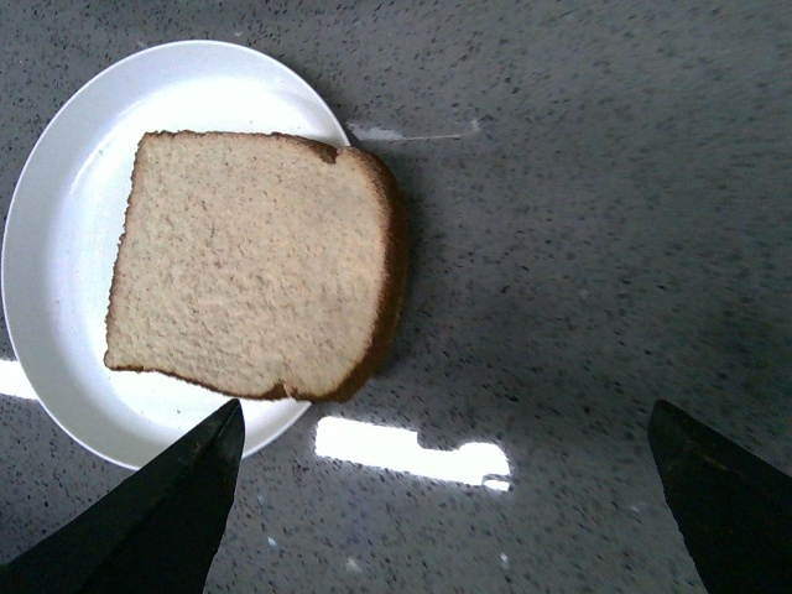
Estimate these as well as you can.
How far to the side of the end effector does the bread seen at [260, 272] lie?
6.0 centimetres left
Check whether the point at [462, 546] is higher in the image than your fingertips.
no
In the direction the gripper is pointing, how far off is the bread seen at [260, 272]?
9.1 centimetres
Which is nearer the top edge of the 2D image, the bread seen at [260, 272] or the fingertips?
the bread seen at [260, 272]
